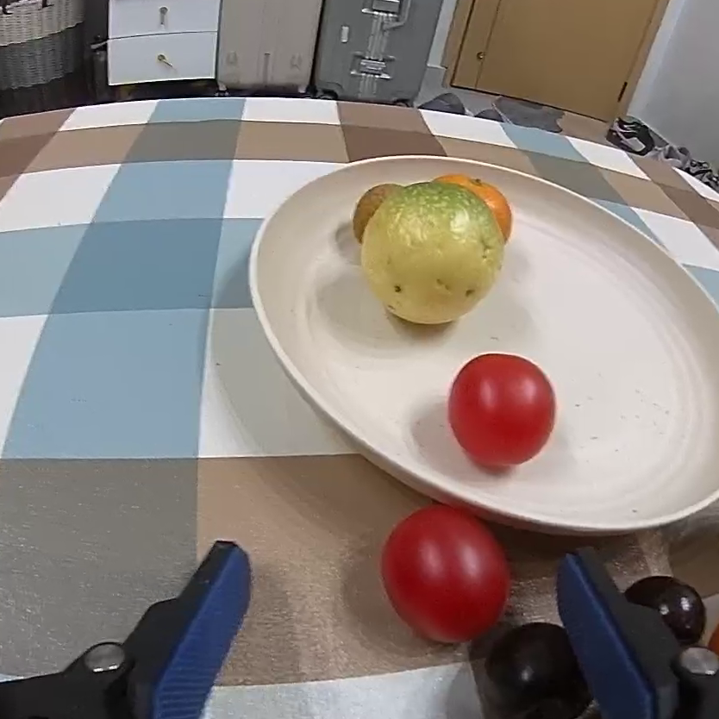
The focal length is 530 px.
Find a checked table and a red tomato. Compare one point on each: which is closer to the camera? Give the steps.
Checked table: pixel (30, 355), depth ≈ 14.3 cm
Red tomato: pixel (446, 585), depth ≈ 10.7 cm
Depths: 10.7 < 14.3
Answer: red tomato
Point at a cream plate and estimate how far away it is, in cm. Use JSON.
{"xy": [677, 390], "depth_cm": 19.3}
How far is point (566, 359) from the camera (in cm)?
19.5
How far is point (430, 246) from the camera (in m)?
0.15
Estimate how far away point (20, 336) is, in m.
0.15
